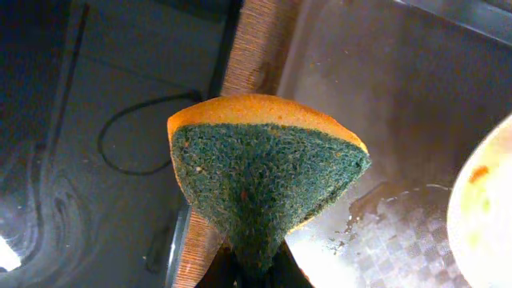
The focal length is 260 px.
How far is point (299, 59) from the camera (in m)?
0.164
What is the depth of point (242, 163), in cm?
7.2
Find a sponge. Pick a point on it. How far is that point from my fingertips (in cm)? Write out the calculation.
Where the fingertips would meet: pixel (254, 236), depth ~ 9.5 cm
Sponge: pixel (269, 160), depth ~ 7.1 cm
Ahead = object depth - fingertip depth = 7.1 - 9.5 = -2.4 cm
Right of the fingertips ~ 0.4 cm
Down from the fingertips ~ -2.9 cm
Total distance = sqrt(ahead**2 + right**2 + down**2) = sqrt((-2.4)**2 + 0.4**2 + (-2.9)**2) = 3.8 cm
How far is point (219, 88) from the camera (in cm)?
16.0
